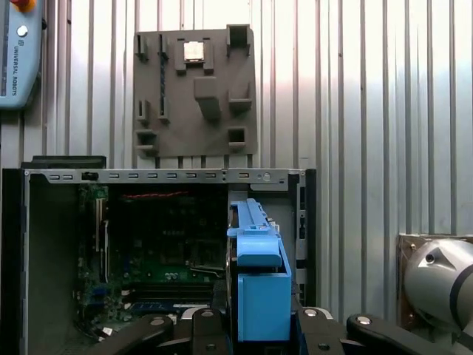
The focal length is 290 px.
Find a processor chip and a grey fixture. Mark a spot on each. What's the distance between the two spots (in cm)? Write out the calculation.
Processor chip: at (194, 51), depth ≈ 49.1 cm
Grey fixture: at (185, 137), depth ≈ 50.2 cm
Difference across the image ≈ 14.5 cm
Depth difference = 50.2 - 49.1 = 1.1 cm
Distance = sqrt(difference across the image^2 + depth difference^2) = sqrt(14.5^2 + 1.1^2) = 14.5 cm
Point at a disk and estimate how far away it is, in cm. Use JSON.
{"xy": [260, 288], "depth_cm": 11.1}
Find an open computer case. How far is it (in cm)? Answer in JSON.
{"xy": [163, 175], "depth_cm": 33.3}
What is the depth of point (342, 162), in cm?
51.0
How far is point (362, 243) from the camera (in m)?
0.508
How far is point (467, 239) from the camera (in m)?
0.499
